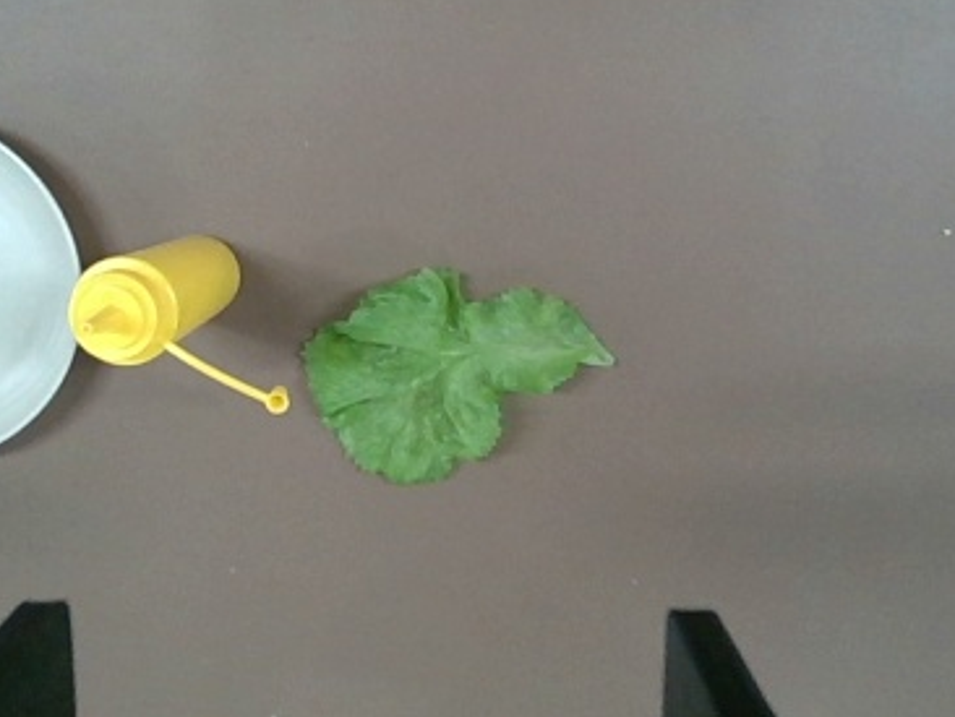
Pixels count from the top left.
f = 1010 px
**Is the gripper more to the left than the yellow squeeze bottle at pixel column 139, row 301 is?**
nope

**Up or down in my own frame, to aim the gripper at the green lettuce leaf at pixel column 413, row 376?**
down

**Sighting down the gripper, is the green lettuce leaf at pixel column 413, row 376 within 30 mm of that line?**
nope

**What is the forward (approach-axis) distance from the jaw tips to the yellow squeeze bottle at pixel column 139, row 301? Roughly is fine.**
26 cm

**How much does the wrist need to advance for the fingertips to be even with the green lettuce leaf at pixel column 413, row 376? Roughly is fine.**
40 cm

